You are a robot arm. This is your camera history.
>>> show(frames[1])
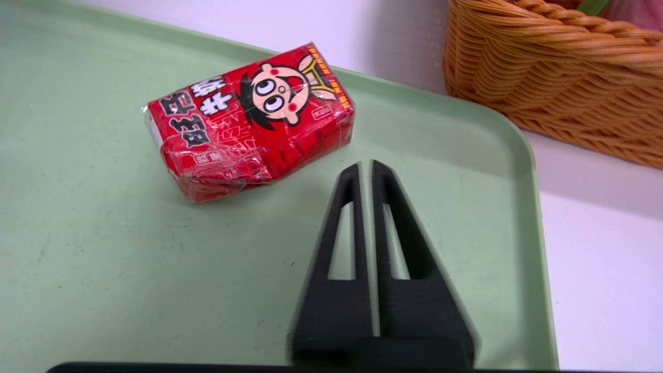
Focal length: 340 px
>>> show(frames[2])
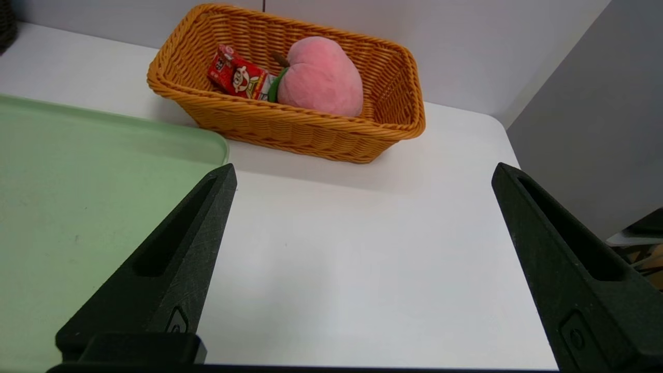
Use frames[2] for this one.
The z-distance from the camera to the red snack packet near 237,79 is 406 millimetres.
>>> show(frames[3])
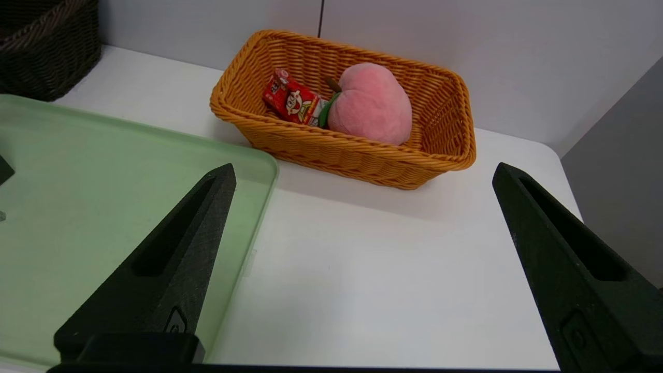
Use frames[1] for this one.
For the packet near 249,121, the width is 57 millimetres.
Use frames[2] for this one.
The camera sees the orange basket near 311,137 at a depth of 381 millimetres.
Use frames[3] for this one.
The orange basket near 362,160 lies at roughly 379 millimetres from the camera.
